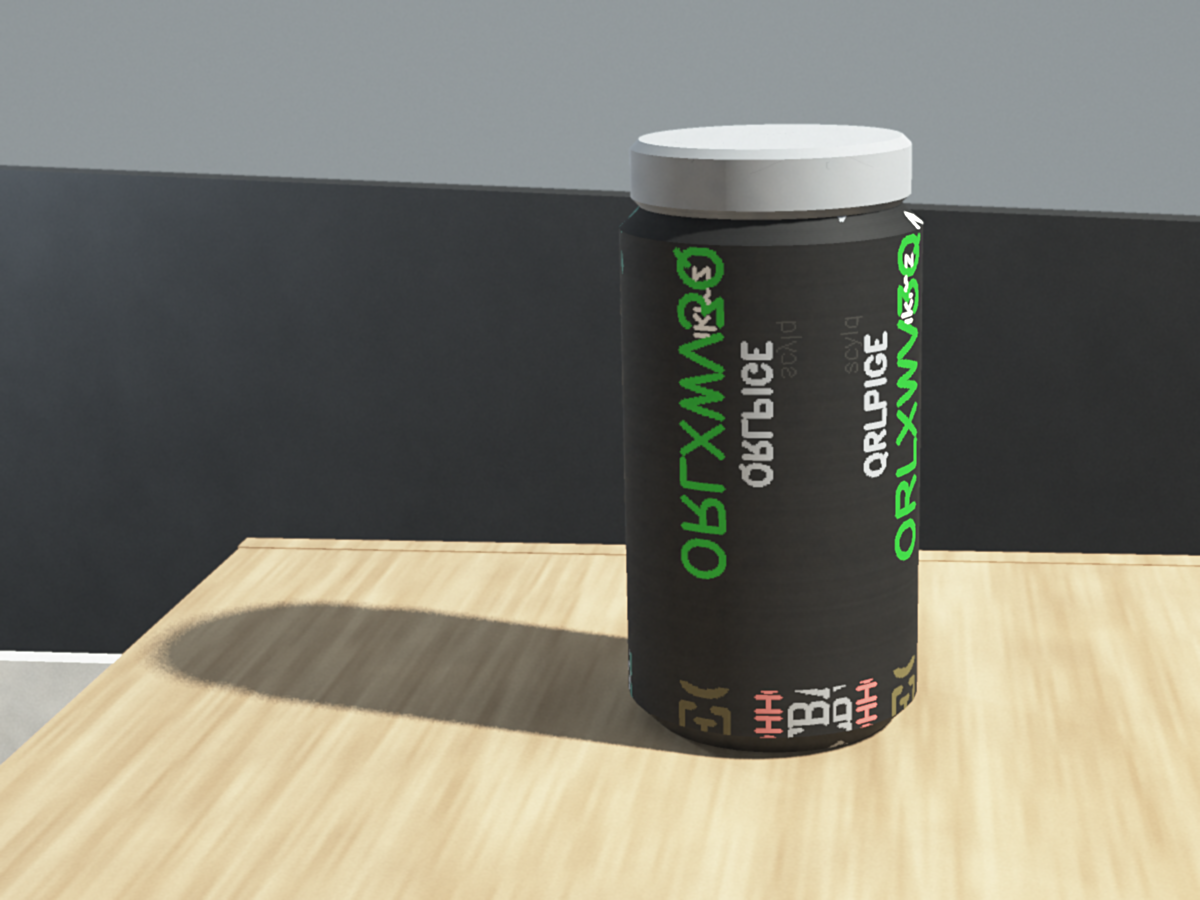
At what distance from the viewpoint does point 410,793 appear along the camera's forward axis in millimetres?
464

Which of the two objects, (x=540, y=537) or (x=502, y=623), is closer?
(x=502, y=623)

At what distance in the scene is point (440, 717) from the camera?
0.509 metres

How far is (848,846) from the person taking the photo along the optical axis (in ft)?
1.418

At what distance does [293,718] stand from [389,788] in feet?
0.173

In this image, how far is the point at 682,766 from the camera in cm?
47.6

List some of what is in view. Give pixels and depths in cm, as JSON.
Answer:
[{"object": "jar", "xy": [772, 432], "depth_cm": 45.9}]

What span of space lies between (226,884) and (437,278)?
68.6 centimetres

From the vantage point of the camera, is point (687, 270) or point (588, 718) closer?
point (687, 270)

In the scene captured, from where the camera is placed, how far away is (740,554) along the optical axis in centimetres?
46.7

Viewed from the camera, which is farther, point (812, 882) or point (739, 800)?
point (739, 800)

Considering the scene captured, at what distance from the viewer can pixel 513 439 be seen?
1.083 metres

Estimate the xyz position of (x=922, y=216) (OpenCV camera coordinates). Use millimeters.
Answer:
(145, -105, 948)

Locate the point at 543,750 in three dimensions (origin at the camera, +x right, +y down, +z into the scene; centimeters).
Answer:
(-1.3, 6.9, 48.7)

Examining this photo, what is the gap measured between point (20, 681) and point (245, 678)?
15.4cm

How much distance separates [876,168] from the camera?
0.456 metres

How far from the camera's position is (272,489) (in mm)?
1170
